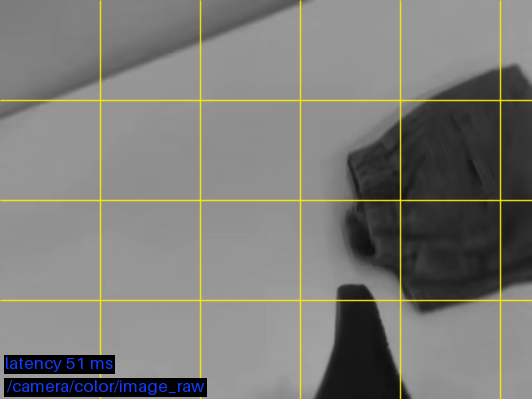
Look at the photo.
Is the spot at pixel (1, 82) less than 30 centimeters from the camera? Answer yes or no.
No
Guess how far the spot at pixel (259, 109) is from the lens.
54 centimeters
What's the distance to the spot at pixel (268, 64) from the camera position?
56 centimeters
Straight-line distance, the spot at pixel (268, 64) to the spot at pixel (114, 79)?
18 centimeters
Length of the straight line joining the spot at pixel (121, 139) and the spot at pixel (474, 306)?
40 centimeters
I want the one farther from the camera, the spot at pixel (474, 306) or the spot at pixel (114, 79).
The spot at pixel (114, 79)
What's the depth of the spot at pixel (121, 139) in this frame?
57 centimeters
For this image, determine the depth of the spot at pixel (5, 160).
59 centimeters
